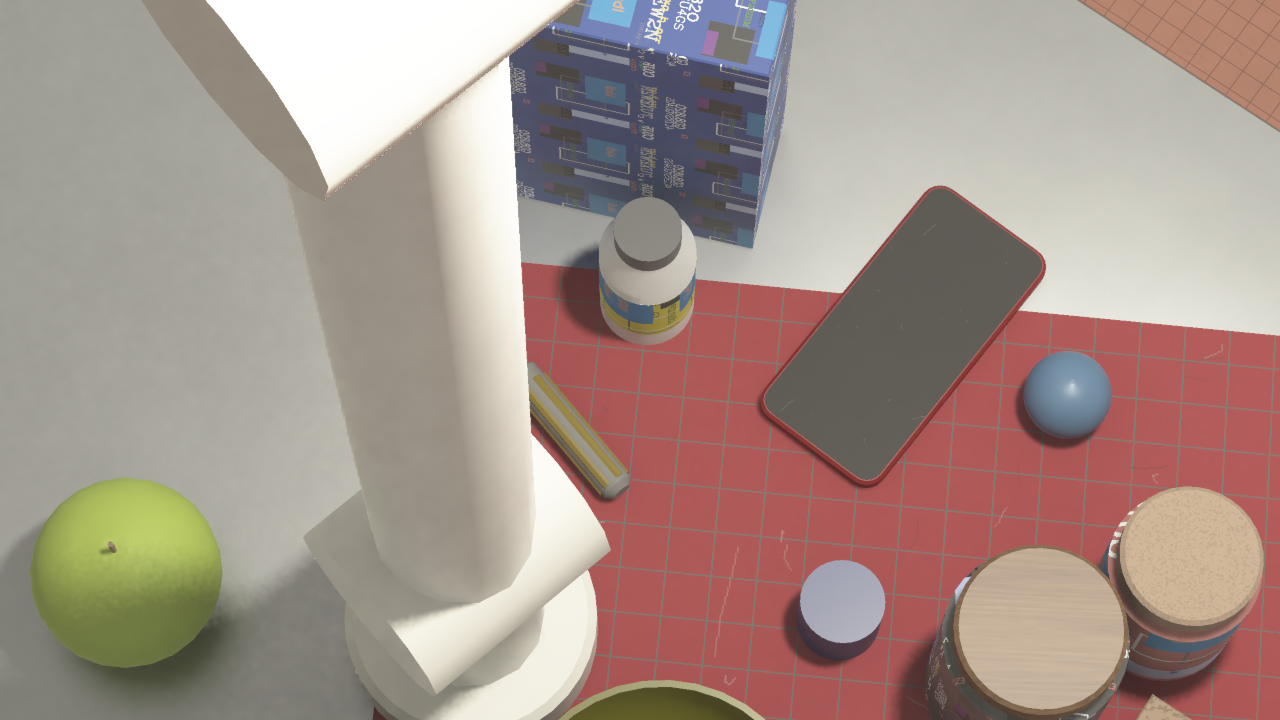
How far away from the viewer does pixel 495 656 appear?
1.458 m

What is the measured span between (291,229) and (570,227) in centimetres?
13.0

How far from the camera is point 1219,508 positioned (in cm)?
145.6

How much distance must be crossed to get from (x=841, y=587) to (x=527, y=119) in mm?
249

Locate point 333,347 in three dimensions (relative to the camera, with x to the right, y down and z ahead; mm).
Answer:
(-96, -4, 1075)

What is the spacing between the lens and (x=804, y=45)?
1632mm

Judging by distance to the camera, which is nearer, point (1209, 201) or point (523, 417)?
point (523, 417)

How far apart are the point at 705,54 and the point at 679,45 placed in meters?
0.011

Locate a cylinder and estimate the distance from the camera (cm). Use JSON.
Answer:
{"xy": [840, 610], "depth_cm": 151.1}

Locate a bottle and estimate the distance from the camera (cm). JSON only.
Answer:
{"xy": [647, 272], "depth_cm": 151.0}

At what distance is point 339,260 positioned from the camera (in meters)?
0.965

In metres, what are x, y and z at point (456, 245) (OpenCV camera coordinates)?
(-0.051, -0.032, 0.956)

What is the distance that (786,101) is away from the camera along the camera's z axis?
1.624 metres

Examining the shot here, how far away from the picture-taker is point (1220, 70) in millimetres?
2361

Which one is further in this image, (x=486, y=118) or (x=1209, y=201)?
(x=1209, y=201)

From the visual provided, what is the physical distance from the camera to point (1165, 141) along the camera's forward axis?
5.307ft

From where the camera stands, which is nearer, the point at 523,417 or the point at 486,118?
the point at 486,118

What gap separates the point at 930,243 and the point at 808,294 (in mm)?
61

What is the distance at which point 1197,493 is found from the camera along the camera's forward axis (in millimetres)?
1458
